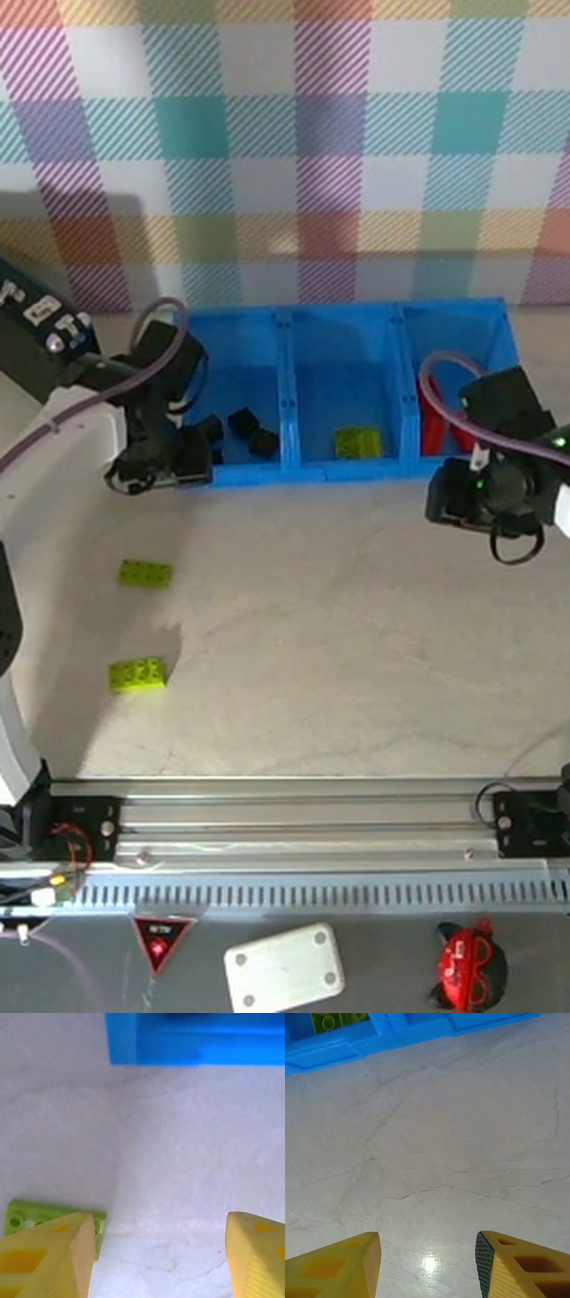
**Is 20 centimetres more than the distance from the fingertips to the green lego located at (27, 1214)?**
yes

